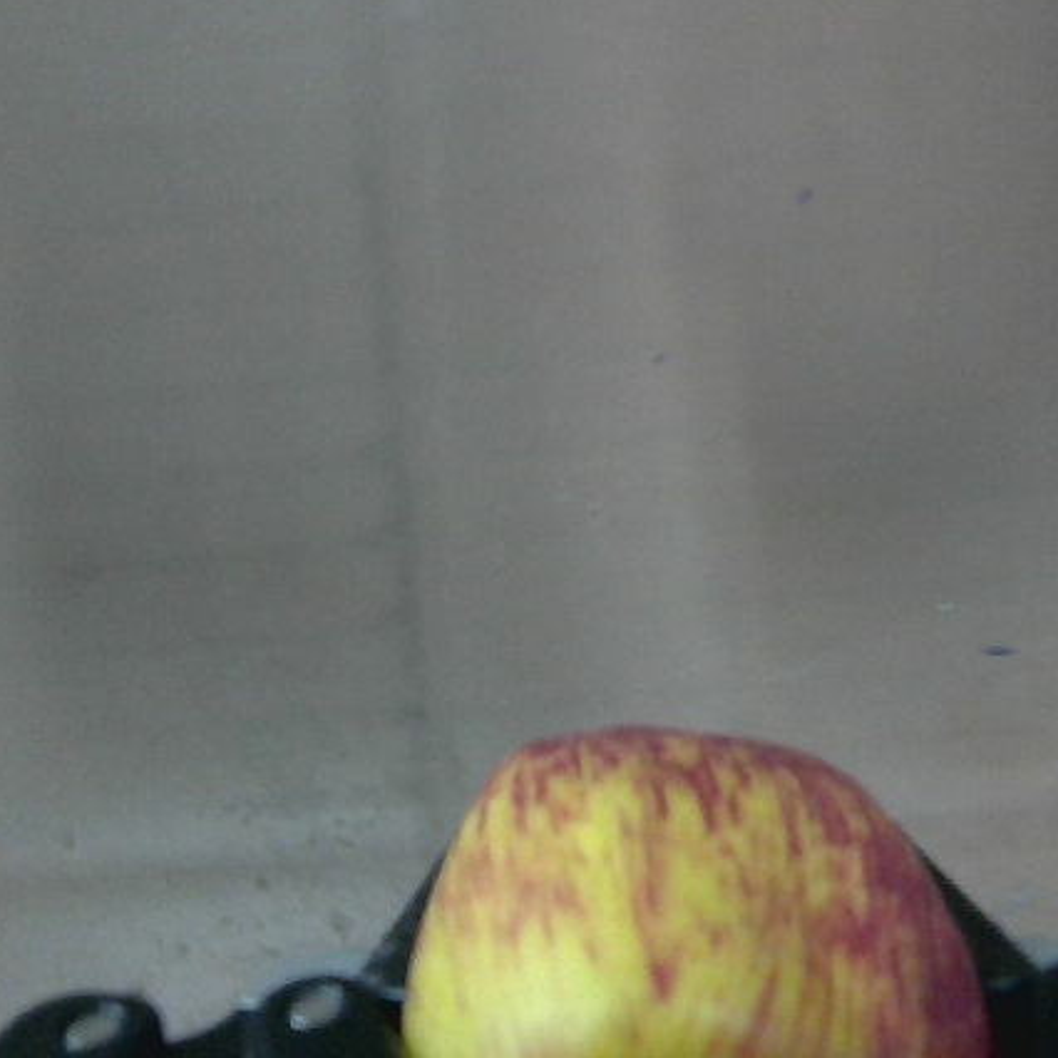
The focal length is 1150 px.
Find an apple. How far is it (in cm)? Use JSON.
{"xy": [651, 895], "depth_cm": 10.7}
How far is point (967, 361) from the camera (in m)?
0.297
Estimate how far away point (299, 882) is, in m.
0.311
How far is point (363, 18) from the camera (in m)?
0.294
